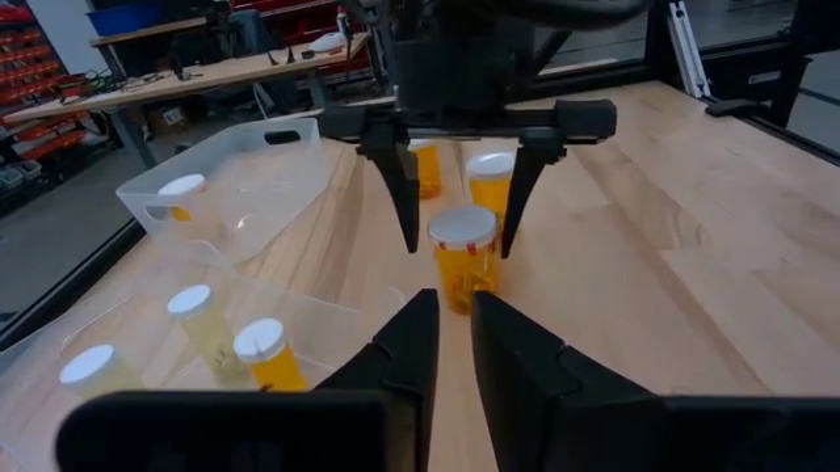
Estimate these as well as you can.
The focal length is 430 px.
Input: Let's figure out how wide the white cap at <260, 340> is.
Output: 2.7 centimetres
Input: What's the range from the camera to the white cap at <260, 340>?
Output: 22.1 centimetres
